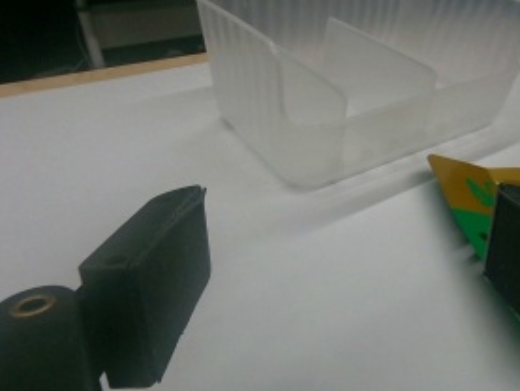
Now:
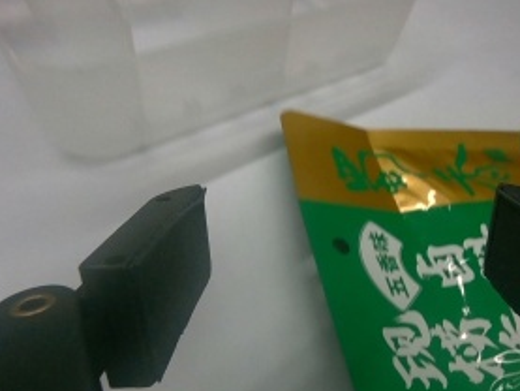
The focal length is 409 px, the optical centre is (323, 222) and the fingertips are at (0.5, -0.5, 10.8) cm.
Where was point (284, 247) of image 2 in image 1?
[440, 242]
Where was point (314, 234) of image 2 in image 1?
[466, 230]
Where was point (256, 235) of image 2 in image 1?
[418, 235]
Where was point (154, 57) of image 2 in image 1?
[356, 120]
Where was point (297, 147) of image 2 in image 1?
[443, 177]
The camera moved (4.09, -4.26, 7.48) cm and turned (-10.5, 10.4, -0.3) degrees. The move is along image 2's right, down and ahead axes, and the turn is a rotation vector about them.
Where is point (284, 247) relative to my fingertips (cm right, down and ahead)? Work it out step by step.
In image 1: (440, 242)
Lens distortion: small
With the camera's turn undone = (440, 242) rotated by (10.5, -10.4, 0.3) degrees = (363, 168)
Disparity in x = 363 - 284 = 79 px
Pixels from centre = 363 - 323 = 40 px
Depth = (focal length * move right - pixels from centre * move ahead) / disparity = (409 * 4.09 - 40 * 7.48) / 79 = (1672.81 - 299.2) / 79 = 1373.61 / 79 = 17.4 cm
Right of the camera = (x - centre x) * depth / focal length = (284 - 323) * 17.4 / 409 = -1.7 cm
Down from the camera = (y - centre y) * depth / focal length = (247 - 222) * 17.4 / 409 = 1.1 cm
Offset = (right, down, depth) - fingertips = (-1.7, 1.1, 17.4) - (0.5, -0.5, 10.8) = (-2.2, 1.6, 6.6) cm
If I closed now, would that point be between the fingertips? no
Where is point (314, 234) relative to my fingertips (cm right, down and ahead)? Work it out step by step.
In image 1: (466, 230)
Lens distortion: small
With the camera's turn undone = (466, 230) rotated by (10.5, -10.4, 0.3) degrees = (388, 156)
Disparity in y = 156 - 234 = -78 px
Pixels from centre = 156 - 222 = -66 px
Depth = (focal length * move down - pixels from centre * move ahead) / disparity = (409 * (-4.26) - (-66) * 7.48) / (-78) = (-1742.34 - (-493.68)) / (-78) = -1248.66 / (-78) = 16.0 cm
Right of the camera = (x - centre x) * depth / focal length = (314 - 323) * 16.0 / 409 = -0.4 cm
Down from the camera = (y - centre y) * depth / focal length = (234 - 222) * 16.0 / 409 = 0.5 cm
Offset = (right, down, depth) - fingertips = (-0.4, 0.5, 16.0) - (0.5, -0.5, 10.8) = (-0.9, 1.0, 5.2) cm
If I closed now, would that point be between the fingertips? no
